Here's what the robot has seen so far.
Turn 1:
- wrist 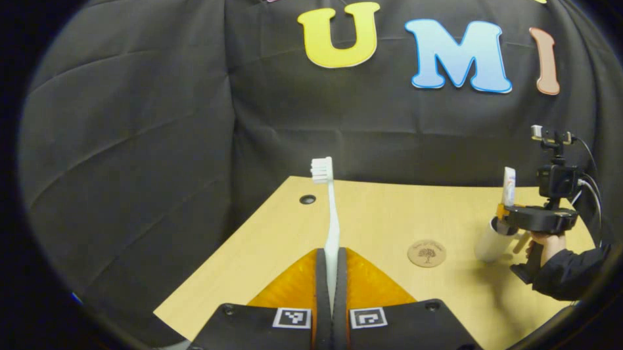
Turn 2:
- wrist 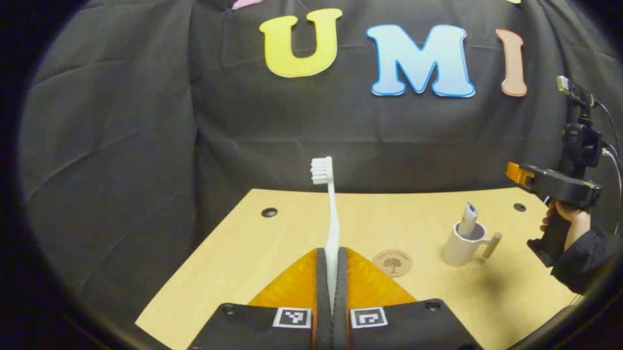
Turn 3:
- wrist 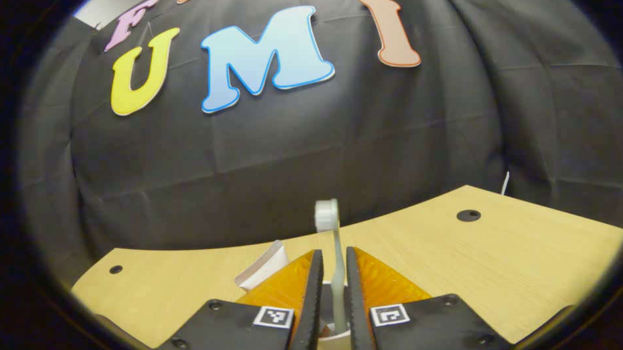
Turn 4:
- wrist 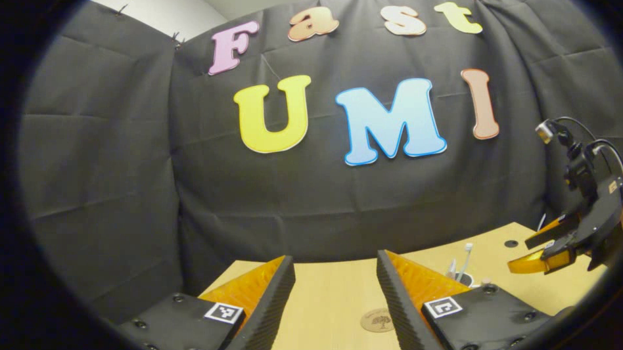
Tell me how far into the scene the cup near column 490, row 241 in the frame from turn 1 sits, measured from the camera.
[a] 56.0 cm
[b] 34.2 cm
b
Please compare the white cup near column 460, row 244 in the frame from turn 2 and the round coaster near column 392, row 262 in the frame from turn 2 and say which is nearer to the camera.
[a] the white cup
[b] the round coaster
a
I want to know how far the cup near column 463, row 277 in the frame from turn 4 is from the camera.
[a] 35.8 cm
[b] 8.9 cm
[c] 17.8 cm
a
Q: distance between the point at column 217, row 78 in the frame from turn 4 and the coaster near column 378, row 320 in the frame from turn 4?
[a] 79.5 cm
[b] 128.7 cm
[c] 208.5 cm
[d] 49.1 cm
b
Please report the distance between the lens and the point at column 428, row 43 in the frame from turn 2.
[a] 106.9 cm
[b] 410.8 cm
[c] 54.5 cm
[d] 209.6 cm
c
